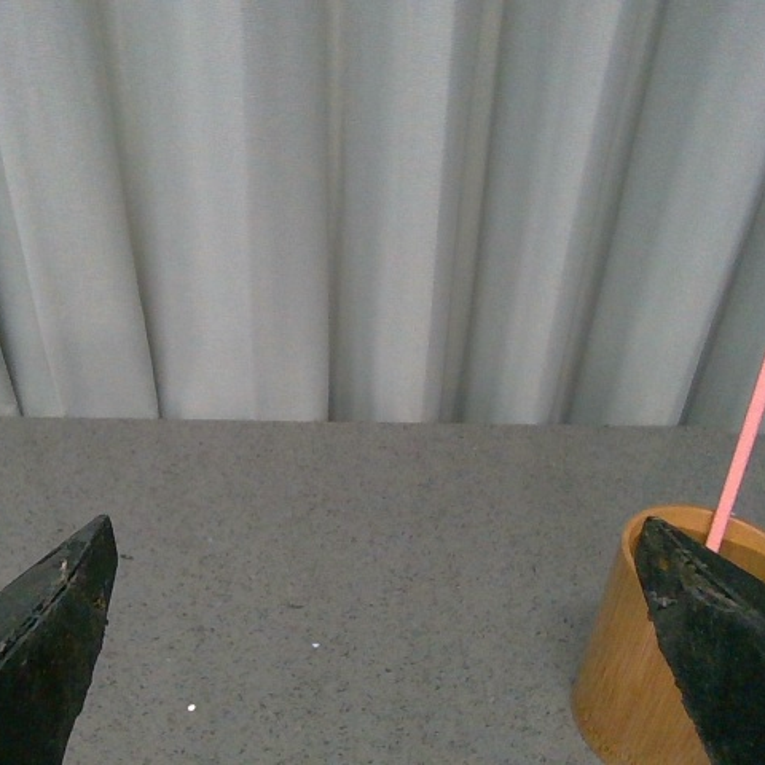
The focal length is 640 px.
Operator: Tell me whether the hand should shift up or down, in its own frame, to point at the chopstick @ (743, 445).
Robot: down
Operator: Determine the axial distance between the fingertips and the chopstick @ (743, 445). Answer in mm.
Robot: about 187 millimeters
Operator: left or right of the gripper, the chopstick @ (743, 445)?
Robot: right
